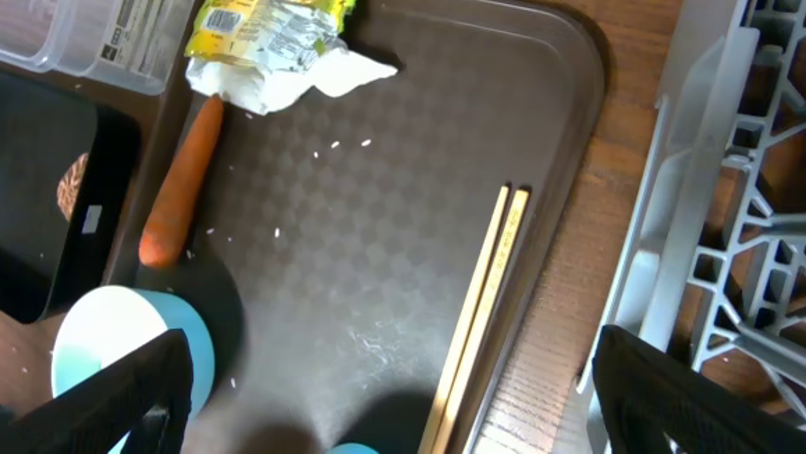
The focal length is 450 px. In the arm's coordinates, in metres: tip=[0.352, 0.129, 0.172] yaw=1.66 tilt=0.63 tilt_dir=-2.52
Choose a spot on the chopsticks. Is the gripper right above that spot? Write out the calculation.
Chopsticks: pixel (479, 307)
Where the gripper would land: (504, 292)
Offset right in the picture ≈ -0.014 m
Offset up in the picture ≈ -0.009 m
Picture right, in the arm's axes = (cos(yaw), sin(yaw)) = (cos(1.66), sin(1.66)) = (-0.089, 0.996)
Picture up, in the arm's axes = (-sin(yaw), cos(yaw)) = (-0.996, -0.089)
Move = offset right × picture right + offset up × picture up = -0.014 × (-0.089, 0.996) + (-0.009) × (-0.996, -0.089) = (0.010, -0.013) m
New position = tip + move = (0.352, 0.129) + (0.010, -0.013) = (0.362, 0.116) m
Length of the move = √(0.010² + (-0.013)²) = 0.016 m
Lined up (within 0.02 m)? 0.016 < 0.02, so yes
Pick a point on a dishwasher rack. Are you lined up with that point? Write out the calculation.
Dishwasher rack: pixel (737, 273)
Where the gripper would land: (504, 292)
Offset right in the picture ≈ 0.113 m
Offset up in the picture ≈ 0.014 m
Picture right, in the arm's axes = (cos(yaw), sin(yaw)) = (cos(1.66), sin(1.66)) = (-0.089, 0.996)
Picture up, in the arm's axes = (-sin(yaw), cos(yaw)) = (-0.996, -0.089)
Move = offset right × picture right + offset up × picture up = 0.113 × (-0.089, 0.996) + 0.014 × (-0.996, -0.089) = (-0.024, 0.111) m
New position = tip + move = (0.352, 0.129) + (-0.024, 0.111) = (0.328, 0.240) m
Length of the move = √((-0.024)² + 0.111²) = 0.114 m
Lined up (within 0.02 m)? 0.114 ≥ 0.02, so no
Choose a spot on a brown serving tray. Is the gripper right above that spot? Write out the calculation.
Brown serving tray: pixel (416, 134)
Where the gripper would land: (504, 292)
Offset right in the picture ≈ -0.053 m
Offset up in the picture ≈ 0.097 m
Picture right, in the arm's axes = (cos(yaw), sin(yaw)) = (cos(1.66), sin(1.66)) = (-0.089, 0.996)
Picture up, in the arm's axes = (-sin(yaw), cos(yaw)) = (-0.996, -0.089)
Move = offset right × picture right + offset up × picture up = -0.053 × (-0.089, 0.996) + 0.097 × (-0.996, -0.089) = (-0.092, -0.061) m
New position = tip + move = (0.352, 0.129) + (-0.092, -0.061) = (0.260, 0.068) m
Length of the move = √((-0.092)² + (-0.061)²) = 0.110 m
Lined up (within 0.02 m)? 0.110 ≥ 0.02, so no
